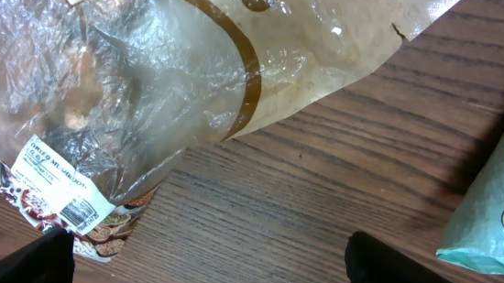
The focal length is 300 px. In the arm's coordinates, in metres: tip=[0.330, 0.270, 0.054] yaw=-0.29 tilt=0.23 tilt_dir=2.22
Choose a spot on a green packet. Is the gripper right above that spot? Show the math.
Green packet: pixel (477, 239)
Spot straight below the gripper: (240, 172)
Offset right in the image ≈ 0.090 m
Offset up in the image ≈ -0.004 m
Image right, in the arm's axes = (cos(yaw), sin(yaw)) = (cos(-0.29), sin(-0.29)) = (0.958, -0.286)
Image up, in the arm's axes = (-sin(yaw), cos(yaw)) = (0.286, 0.958)
Move = offset right × image right + offset up × image up = 0.090 × (0.958, -0.286) + (-0.004) × (0.286, 0.958) = (0.085, -0.030) m
Target = tip + move = (0.330, 0.270) + (0.085, -0.030) = (0.415, 0.240) m
Distance to move = √(0.085² + (-0.030)²) = 0.090 m
Lined up (within 0.02 m)? 0.090 ≥ 0.02, so no
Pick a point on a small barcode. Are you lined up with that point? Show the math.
Small barcode: pixel (78, 212)
Spot straight below the gripper: (240, 172)
Offset right in the image ≈ -0.074 m
Offset up in the image ≈ -0.015 m
Image right, in the arm's axes = (cos(yaw), sin(yaw)) = (cos(-0.29), sin(-0.29)) = (0.958, -0.286)
Image up, in the arm's axes = (-sin(yaw), cos(yaw)) = (0.286, 0.958)
Move = offset right × image right + offset up × image up = -0.074 × (0.958, -0.286) + (-0.015) × (0.286, 0.958) = (-0.075, 0.007) m
Target = tip + move = (0.330, 0.270) + (-0.075, 0.007) = (0.255, 0.277) m
Distance to move = √((-0.075)² + 0.007²) = 0.075 m
Lined up (within 0.02 m)? 0.075 ≥ 0.02, so no
